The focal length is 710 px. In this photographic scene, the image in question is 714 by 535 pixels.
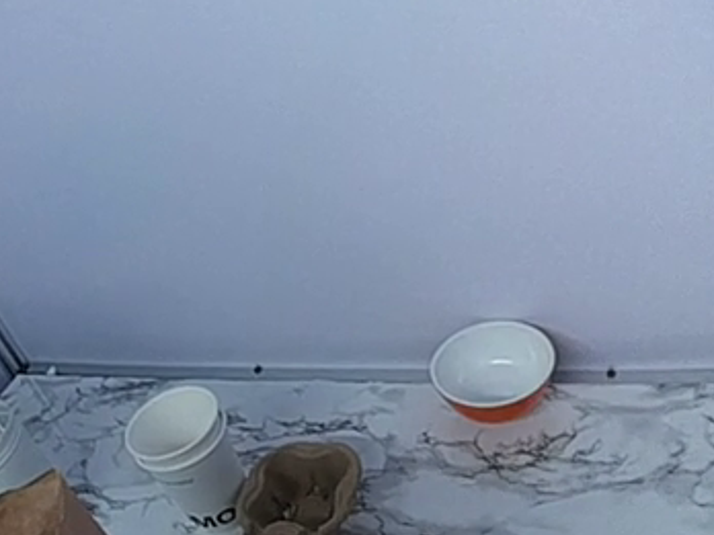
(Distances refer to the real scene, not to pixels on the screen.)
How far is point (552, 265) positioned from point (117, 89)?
0.457 metres

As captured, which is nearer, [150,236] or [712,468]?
[712,468]

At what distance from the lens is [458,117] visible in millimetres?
594

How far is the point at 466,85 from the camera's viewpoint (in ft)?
1.885

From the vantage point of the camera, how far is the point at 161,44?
0.631 metres

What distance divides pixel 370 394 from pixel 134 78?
15.94 inches

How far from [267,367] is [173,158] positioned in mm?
282

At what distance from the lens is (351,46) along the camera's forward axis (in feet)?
1.917

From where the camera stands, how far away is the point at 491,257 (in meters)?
0.663

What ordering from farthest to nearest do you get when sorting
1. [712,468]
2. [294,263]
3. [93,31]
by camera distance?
[294,263] > [93,31] > [712,468]

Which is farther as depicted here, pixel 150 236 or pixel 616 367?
pixel 150 236

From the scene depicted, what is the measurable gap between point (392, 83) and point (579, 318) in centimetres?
28.6

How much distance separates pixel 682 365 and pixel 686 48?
1.018ft

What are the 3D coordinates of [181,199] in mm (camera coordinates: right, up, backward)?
(-185, 73, -735)

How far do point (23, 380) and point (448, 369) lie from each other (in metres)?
0.643

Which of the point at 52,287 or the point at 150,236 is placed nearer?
the point at 150,236

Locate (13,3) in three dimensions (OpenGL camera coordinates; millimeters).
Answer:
(-344, 285, -641)

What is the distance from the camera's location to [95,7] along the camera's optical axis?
625mm

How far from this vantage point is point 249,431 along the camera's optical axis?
741 mm

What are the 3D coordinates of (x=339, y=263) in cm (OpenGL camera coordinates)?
(-1.8, 0.4, -72.1)

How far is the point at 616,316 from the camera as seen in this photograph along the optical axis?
65.7 cm

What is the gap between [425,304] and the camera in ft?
2.361

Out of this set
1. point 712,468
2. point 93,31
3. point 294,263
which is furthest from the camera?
point 294,263
